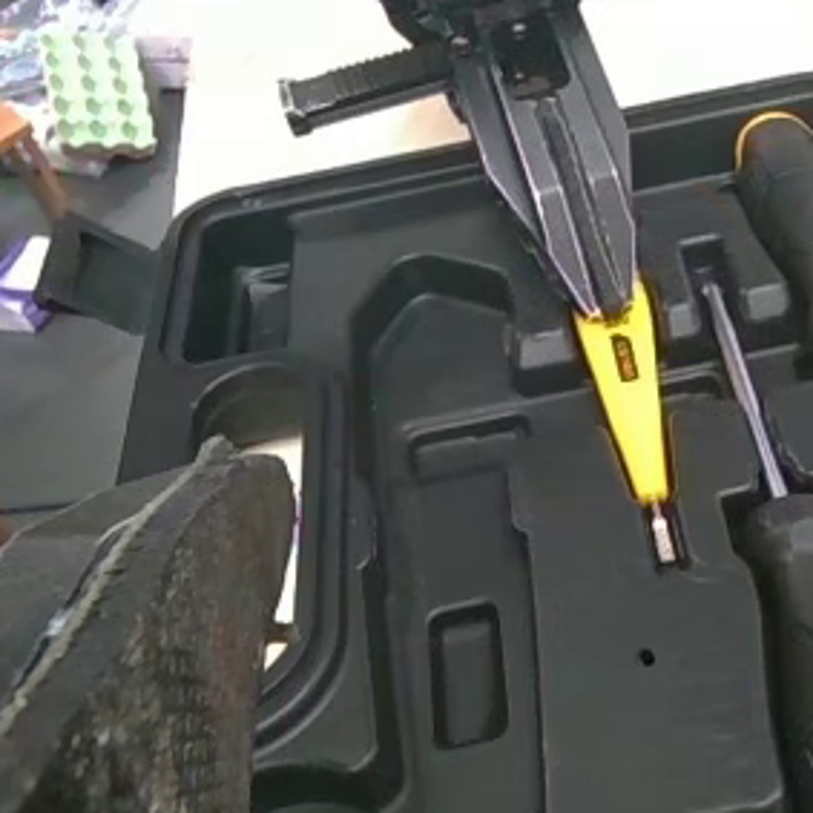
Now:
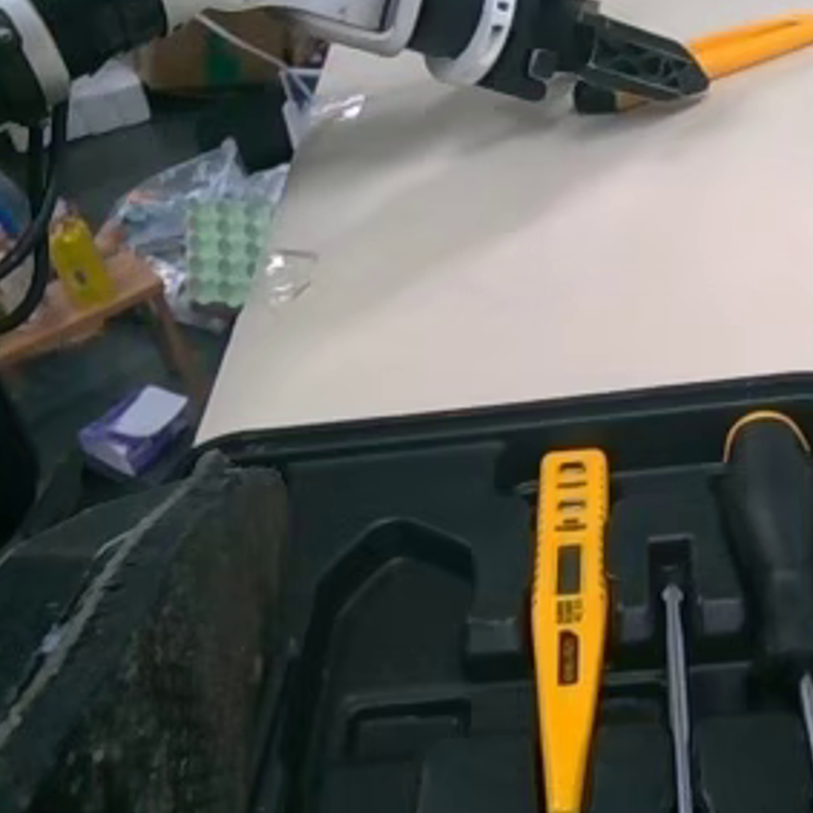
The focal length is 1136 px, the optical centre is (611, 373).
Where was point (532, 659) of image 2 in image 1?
[587, 364]
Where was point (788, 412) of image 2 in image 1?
[794, 111]
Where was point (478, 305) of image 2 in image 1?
hidden
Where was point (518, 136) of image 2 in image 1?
out of view
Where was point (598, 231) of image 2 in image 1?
out of view
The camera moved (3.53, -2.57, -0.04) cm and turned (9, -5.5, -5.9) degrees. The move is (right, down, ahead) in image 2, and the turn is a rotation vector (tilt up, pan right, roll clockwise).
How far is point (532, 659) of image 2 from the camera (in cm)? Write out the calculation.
In image 1: (587, 364)
Lens distortion: small
Corrected for the turn = (587, 364) rotated by (-9, 5.5, 5.9) degrees = (688, 547)
Parallax in x = 688 - 532 = 156 px
Pixels from centre = 688 - 611 = 77 px
Depth = (focal length × move right - pixels from centre × move ahead) / parallax = (1136 × 3.53 - 77 × (-0.04)) / 156 = (4010.08 - (-3.08)) / 156 = 4013.16 / 156 = 25.7 cm
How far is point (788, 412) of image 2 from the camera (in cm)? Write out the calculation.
In image 1: (794, 111)
Lens distortion: small
Corrected for the turn = (794, 111) rotated by (-9, 5.5, 5.9) degrees = (920, 316)
Parallax in x = 920 - 788 = 132 px
Pixels from centre = 920 - 611 = 309 px
Depth = (focal length × move right - pixels from centre × move ahead) / parallax = (1136 × 3.53 - 309 × (-0.04)) / 132 = (4010.08 - (-12.36)) / 132 = 4022.44 / 132 = 30.5 cm
